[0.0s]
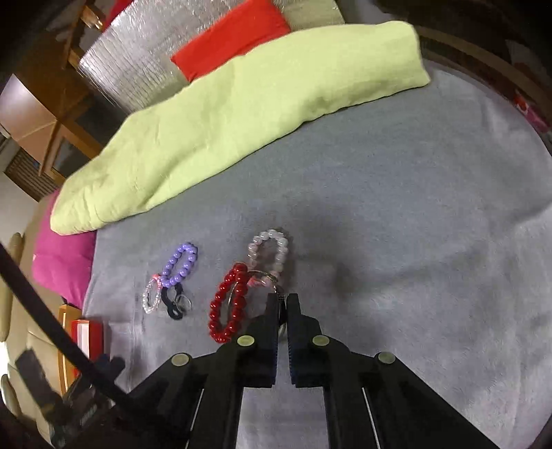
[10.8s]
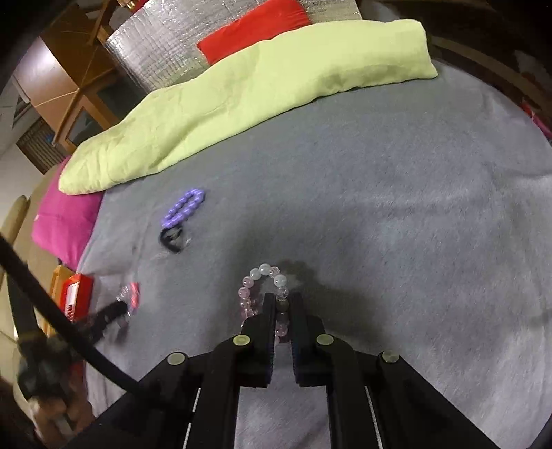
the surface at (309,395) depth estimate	9.4 cm
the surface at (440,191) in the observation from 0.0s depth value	13.8 cm
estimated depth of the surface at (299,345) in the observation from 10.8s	7.5 cm
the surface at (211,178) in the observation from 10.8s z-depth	23.9 cm
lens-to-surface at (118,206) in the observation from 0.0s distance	31.5 cm
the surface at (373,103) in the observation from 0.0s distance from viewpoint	21.3 cm
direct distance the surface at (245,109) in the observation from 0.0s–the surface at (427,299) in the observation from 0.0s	29.5 cm
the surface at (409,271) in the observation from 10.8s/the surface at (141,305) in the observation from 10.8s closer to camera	The surface at (409,271) in the observation from 10.8s
